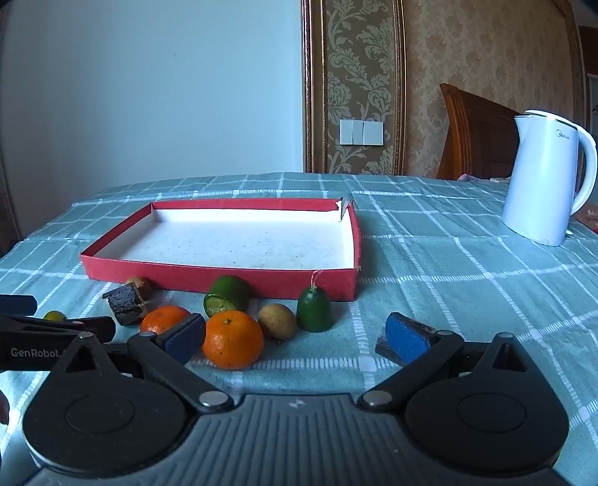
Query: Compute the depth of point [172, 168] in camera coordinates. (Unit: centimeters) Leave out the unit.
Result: 86.9
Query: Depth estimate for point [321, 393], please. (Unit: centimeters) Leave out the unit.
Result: 16.4
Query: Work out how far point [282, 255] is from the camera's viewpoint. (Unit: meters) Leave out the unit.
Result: 0.324
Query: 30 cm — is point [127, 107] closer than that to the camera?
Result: No.
